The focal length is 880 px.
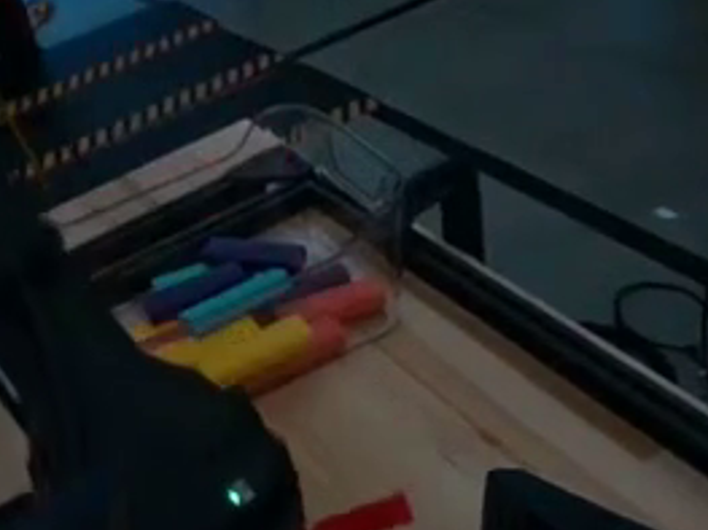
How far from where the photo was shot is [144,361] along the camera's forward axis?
0.269m

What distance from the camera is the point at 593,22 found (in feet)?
9.868

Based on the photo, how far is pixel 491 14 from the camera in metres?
3.184

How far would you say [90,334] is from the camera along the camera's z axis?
0.868ft

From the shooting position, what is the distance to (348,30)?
3.239m

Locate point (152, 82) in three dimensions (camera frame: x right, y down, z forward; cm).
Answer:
(-72.6, -65.2, 315.2)

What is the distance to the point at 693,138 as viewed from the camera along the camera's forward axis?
7.779 ft

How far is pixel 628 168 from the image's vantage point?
2300mm

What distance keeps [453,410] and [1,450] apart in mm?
297

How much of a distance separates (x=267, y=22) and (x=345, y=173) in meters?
2.850

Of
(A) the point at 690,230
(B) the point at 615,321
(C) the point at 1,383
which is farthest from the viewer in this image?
(A) the point at 690,230

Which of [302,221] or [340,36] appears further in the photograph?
[340,36]

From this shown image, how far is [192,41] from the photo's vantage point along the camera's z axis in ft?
11.065

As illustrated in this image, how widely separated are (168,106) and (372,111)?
27.88 inches

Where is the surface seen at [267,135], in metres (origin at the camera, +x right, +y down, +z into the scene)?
(-0.083, -0.120, 0.843)

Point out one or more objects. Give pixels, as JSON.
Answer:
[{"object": "red block", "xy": [356, 523]}]

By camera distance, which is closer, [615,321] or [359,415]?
[359,415]

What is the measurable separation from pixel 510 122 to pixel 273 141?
1.845m
